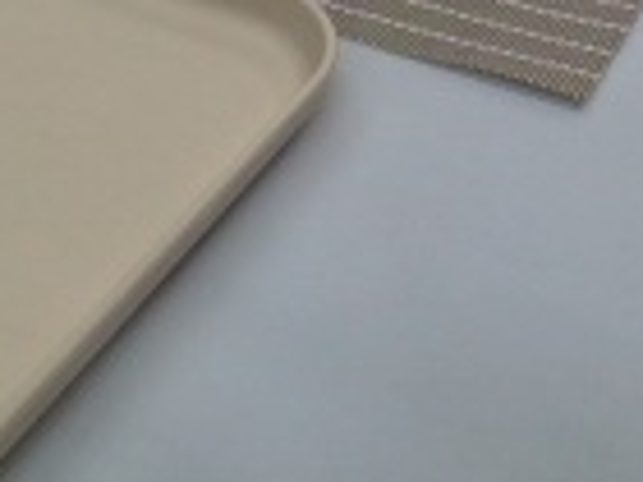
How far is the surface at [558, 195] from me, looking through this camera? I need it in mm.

Around 226 mm.

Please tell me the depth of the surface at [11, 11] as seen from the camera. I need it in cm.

Around 26.5 cm.

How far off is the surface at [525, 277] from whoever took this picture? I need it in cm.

Around 20.8 cm.

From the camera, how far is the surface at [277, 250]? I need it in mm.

Around 212 mm.

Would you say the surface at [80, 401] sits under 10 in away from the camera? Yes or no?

Yes.

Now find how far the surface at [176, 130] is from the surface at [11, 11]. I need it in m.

Around 0.072 m.

